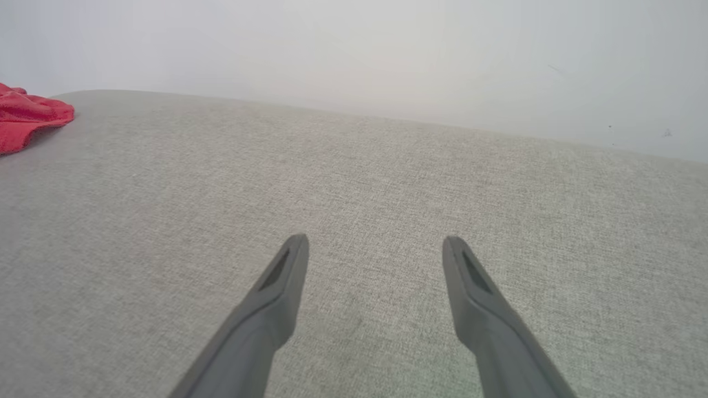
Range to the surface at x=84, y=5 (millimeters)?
566 millimeters.
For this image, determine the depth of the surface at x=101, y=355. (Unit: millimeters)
152 millimeters.
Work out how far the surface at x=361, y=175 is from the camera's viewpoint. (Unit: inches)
9.3 inches.
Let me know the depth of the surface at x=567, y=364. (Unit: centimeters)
13.0 centimeters.
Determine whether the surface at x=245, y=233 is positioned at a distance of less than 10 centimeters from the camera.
No.
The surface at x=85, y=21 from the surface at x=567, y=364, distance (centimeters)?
80.8 centimeters.
